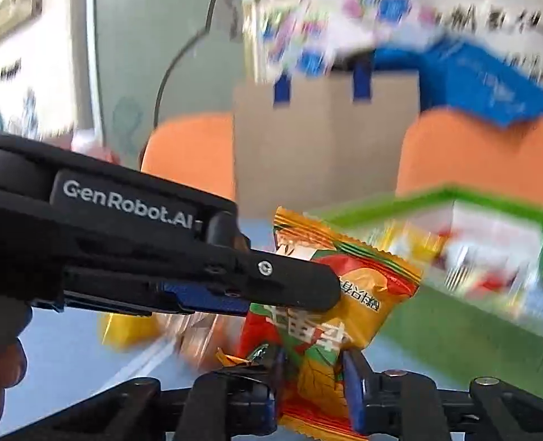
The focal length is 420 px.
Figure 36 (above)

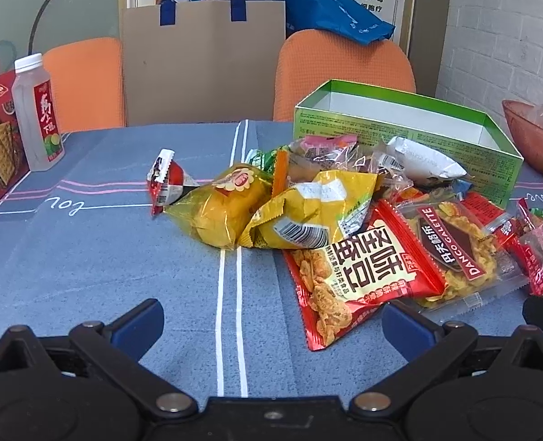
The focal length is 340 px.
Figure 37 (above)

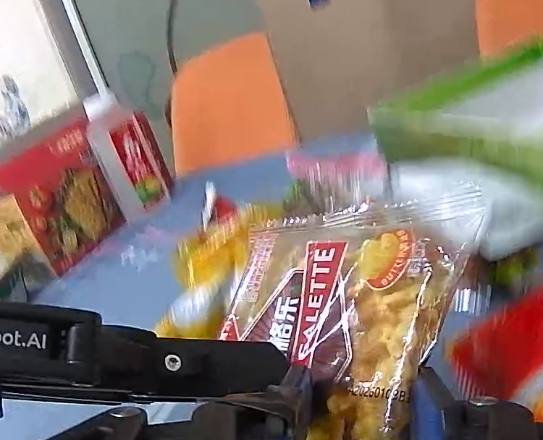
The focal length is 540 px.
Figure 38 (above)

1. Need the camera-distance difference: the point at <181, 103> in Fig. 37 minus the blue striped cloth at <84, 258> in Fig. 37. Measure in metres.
Roughly 0.533 metres.
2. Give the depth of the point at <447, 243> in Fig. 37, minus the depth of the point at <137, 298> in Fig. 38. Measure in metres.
-0.206 metres.
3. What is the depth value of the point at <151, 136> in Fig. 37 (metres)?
Roughly 0.455 metres.
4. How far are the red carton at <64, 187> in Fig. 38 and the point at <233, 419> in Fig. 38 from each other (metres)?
Roughly 0.553 metres.
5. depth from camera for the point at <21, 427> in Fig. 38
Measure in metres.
Roughly 0.323 metres.
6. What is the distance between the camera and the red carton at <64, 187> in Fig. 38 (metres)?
Roughly 0.583 metres.
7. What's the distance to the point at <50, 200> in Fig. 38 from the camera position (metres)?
Roughly 0.567 metres.
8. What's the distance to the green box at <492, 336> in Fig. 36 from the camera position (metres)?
Roughly 0.187 metres.
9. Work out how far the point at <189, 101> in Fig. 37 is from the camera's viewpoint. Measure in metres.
Roughly 0.780 metres.
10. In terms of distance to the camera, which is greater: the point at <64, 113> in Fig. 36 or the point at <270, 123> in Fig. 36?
The point at <64, 113> in Fig. 36.
